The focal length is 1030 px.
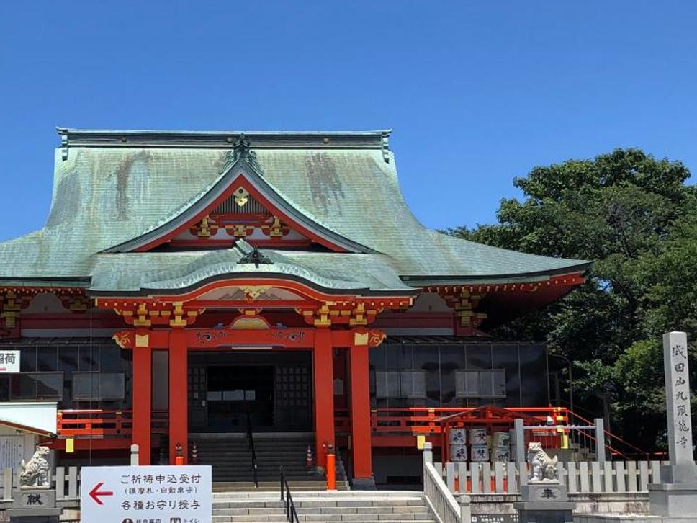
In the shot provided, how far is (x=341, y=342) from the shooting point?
26.2 m

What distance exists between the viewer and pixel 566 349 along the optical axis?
126ft

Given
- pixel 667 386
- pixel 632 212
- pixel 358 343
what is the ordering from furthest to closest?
pixel 632 212, pixel 358 343, pixel 667 386

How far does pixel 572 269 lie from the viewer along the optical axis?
29.5m

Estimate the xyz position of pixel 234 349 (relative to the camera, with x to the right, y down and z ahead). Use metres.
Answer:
(-2.98, 2.28, 26.69)

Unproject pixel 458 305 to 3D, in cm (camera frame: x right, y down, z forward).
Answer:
(316, 129, 3070)

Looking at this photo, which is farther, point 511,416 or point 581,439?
point 581,439

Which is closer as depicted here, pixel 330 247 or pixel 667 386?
pixel 667 386

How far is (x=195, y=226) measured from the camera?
97.0 ft

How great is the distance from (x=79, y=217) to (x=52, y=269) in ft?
12.3

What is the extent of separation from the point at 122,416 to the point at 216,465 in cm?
274

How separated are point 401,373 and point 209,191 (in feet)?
24.3

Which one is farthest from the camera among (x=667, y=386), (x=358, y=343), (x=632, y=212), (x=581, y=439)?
(x=632, y=212)

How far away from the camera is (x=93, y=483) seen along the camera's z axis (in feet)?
40.1

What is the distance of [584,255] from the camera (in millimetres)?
40545

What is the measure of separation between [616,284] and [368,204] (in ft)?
32.6

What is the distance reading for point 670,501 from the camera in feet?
67.7

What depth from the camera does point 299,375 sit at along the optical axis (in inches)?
1175

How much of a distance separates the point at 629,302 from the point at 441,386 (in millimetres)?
11560

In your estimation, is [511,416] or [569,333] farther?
[569,333]

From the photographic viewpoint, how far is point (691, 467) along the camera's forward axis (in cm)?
2100

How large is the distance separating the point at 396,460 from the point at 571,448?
15.3 feet

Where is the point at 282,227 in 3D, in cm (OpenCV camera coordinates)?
(-193, -98, 2997)
